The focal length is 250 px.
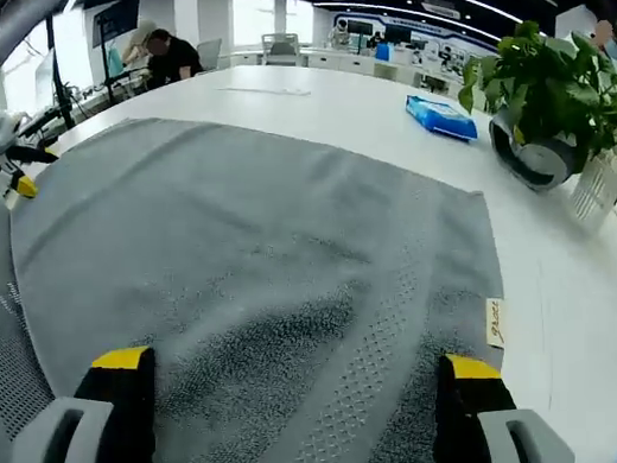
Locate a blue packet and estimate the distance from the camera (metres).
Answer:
(440, 116), 0.370 metres

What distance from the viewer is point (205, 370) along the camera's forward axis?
0.10m

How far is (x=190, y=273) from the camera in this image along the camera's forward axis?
14.3cm

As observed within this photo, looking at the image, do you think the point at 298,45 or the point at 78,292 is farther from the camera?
the point at 298,45

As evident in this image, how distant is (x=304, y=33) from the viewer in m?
4.75

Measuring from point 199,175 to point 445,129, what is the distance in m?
0.40

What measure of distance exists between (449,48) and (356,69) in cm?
447.7

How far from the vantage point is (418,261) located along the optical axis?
6.36 inches

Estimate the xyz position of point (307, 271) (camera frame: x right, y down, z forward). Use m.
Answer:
(0.000, 0.024, 0.152)

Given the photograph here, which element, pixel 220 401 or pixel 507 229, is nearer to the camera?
pixel 220 401

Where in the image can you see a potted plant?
(549,89)

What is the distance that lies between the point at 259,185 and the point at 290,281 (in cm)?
10.7

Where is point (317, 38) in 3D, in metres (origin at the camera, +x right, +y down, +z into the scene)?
(0.315, -4.814, 4.889)

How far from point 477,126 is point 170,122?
720 millimetres

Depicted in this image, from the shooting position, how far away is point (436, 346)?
116 millimetres

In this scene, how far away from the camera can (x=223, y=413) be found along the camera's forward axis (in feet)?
0.28

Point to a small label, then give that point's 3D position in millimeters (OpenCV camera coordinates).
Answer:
(493, 322), at (123, 58, 124)

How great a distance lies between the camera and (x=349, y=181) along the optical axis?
0.763ft

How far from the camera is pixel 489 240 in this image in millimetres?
182

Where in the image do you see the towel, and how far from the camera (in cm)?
[259,255], 15.8 cm

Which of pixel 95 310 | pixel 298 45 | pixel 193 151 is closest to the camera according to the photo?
pixel 95 310
